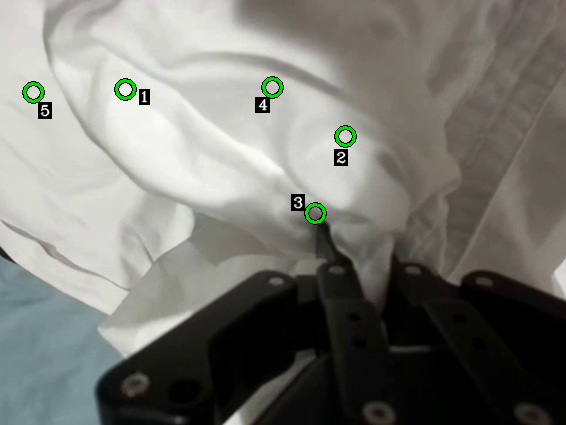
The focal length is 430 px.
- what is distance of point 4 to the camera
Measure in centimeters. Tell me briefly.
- Point 4 has a depth from the camera of 14.5 cm.
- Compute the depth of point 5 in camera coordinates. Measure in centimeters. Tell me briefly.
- The distance between the lens and point 5 is 34.6 cm.
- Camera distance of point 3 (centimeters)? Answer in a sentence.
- From where the picture was taken, point 3 is about 15.2 cm away.
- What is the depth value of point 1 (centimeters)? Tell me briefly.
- The scene depth at point 1 is 15.9 cm.
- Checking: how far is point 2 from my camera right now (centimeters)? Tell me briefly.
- The distance between the lens and point 2 is 14.1 cm.
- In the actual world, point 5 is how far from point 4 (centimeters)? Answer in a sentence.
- The vector from point 5 to point 4 has a length of 28.7 cm.
